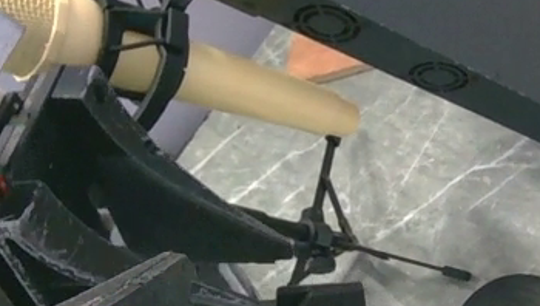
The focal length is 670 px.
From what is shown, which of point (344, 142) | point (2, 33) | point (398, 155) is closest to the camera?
point (2, 33)

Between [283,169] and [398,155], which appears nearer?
[398,155]

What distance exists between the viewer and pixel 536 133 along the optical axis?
1.475ft

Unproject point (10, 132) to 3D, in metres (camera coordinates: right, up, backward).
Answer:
(-0.088, 0.007, -0.255)

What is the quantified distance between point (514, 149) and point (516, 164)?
0.01 meters

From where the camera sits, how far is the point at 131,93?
1.101ft

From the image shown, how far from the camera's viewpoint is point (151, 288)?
5.30 inches

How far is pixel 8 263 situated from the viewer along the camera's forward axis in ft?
0.81

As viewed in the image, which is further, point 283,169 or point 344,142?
point 283,169

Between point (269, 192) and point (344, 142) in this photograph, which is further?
point (269, 192)

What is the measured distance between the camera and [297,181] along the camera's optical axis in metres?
0.67

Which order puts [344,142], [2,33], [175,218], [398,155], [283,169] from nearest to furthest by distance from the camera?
[2,33]
[175,218]
[398,155]
[344,142]
[283,169]

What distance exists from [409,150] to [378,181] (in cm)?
4.0

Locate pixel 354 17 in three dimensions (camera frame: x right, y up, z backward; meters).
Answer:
(0.046, 0.073, -0.364)

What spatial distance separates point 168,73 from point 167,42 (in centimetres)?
1.4

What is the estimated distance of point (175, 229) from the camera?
30.8cm

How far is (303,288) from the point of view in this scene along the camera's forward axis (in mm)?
304

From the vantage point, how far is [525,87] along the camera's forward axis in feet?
1.33

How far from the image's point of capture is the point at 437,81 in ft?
1.34

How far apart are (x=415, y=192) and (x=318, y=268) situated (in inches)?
4.25

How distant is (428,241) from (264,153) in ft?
0.78

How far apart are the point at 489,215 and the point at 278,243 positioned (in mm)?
252

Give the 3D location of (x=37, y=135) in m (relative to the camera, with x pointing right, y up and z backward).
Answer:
(-0.080, 0.006, -0.259)
